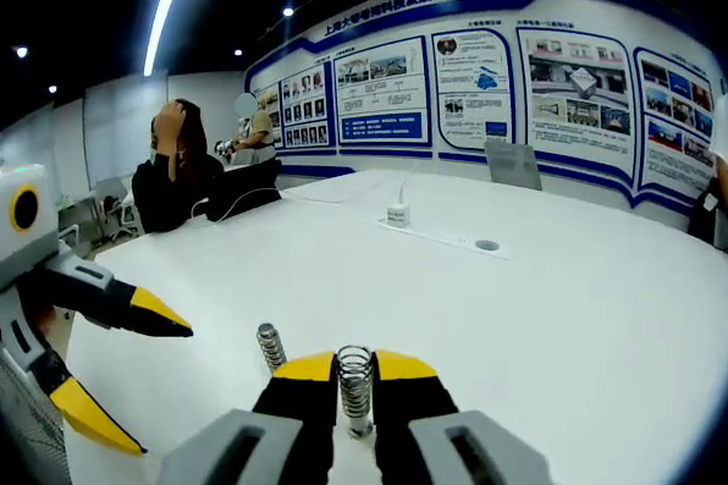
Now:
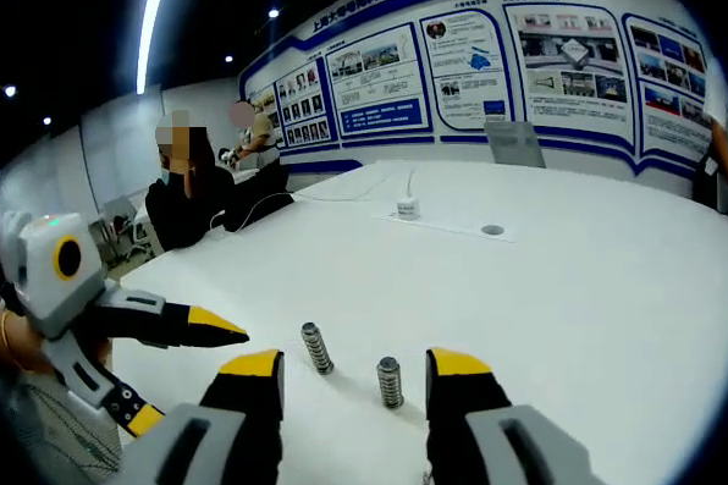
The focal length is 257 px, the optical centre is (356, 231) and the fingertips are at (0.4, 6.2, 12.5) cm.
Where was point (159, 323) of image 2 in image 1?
[102, 299]
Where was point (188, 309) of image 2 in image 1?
[134, 290]
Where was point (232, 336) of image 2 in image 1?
[175, 328]
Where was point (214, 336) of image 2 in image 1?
[155, 324]
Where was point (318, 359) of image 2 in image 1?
[273, 363]
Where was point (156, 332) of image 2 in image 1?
[98, 309]
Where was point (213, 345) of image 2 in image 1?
[154, 333]
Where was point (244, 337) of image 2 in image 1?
[188, 331]
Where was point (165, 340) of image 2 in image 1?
[107, 319]
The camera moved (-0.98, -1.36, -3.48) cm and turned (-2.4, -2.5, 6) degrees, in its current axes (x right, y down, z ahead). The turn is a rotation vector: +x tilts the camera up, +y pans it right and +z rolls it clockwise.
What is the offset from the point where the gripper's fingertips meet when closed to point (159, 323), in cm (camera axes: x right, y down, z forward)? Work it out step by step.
Match in image 1: (102, 299)
Lens distortion: too large to triangulate
Depth ≈ 13.3 cm
Right of the camera ≈ -13.9 cm
Down from the camera ≈ 6.5 cm
Offset = (right, down, depth) - fingertips = (-13.9, 6.5, 13.3) - (0.4, 6.2, 12.5) = (-14.3, 0.3, 0.8) cm
Between the fingers? no
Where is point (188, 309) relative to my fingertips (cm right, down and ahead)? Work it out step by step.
Match in image 1: (134, 290)
Lens distortion: too large to triangulate
Depth ≈ 15.5 cm
Right of the camera ≈ -12.5 cm
Down from the camera ≈ 5.8 cm
Offset = (right, down, depth) - fingertips = (-12.5, 5.8, 15.5) - (0.4, 6.2, 12.5) = (-12.9, -0.4, 3.0) cm
Between the fingers? no
